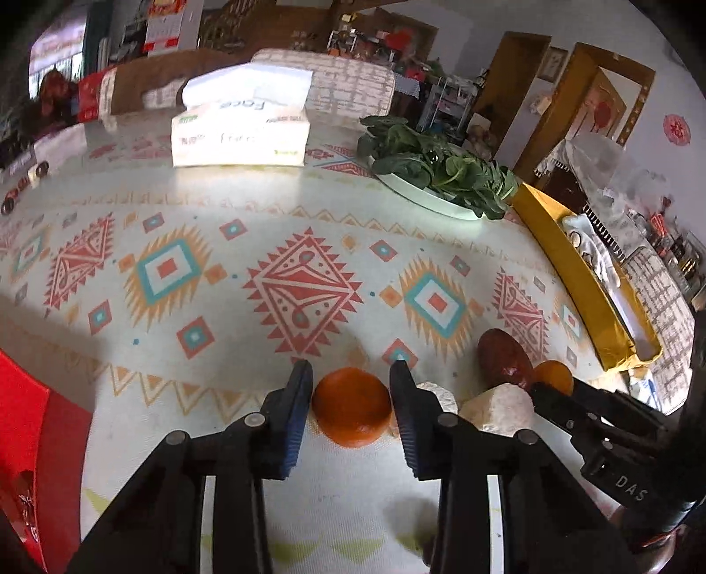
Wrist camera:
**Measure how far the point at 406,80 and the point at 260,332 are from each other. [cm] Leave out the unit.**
276

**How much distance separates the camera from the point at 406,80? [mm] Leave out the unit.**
1896

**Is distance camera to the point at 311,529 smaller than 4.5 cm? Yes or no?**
No.

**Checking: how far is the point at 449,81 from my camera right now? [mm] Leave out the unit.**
2523

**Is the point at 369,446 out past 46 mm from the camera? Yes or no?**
Yes.

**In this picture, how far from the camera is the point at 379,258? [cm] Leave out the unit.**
19

